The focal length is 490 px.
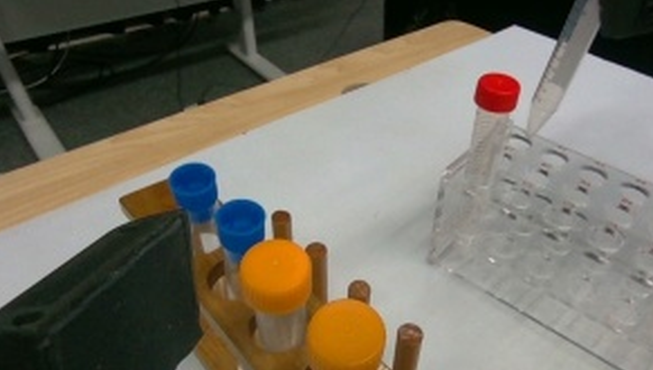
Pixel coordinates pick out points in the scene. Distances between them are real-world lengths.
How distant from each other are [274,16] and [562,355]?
2.292m

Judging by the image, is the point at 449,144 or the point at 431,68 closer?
the point at 449,144

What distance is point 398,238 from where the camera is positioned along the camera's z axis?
327 millimetres

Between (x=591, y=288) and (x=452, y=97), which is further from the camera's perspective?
(x=452, y=97)

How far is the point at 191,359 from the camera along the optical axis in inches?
10.30

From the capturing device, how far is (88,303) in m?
0.065

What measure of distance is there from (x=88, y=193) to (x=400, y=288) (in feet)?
0.849

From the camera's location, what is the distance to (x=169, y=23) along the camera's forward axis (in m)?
2.202

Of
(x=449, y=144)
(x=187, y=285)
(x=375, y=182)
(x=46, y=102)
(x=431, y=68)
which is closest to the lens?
(x=187, y=285)

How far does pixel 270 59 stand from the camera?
6.526 ft

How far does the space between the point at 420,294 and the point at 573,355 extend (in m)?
0.092

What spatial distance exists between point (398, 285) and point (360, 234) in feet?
0.165

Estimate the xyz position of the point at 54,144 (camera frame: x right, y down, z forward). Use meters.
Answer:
(-0.750, -0.110, 1.465)

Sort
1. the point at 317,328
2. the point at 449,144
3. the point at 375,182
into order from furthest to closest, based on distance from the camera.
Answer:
1. the point at 449,144
2. the point at 375,182
3. the point at 317,328

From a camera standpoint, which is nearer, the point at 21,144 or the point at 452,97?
the point at 452,97

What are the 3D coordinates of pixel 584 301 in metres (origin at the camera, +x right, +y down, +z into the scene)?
(0.136, 0.061, 0.239)

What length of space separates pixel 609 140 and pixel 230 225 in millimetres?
381

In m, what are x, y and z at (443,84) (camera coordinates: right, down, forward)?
(0.120, -0.103, 0.495)

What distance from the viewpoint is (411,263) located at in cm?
30.8

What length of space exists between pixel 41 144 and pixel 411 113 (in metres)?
1.331

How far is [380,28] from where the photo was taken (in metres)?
2.222

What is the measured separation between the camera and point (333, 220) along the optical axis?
1.121ft

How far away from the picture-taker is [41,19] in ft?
4.997
